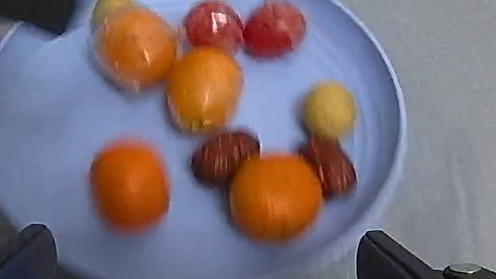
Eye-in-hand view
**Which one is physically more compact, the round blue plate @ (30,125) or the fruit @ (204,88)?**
the fruit

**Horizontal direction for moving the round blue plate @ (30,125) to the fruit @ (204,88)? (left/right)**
right

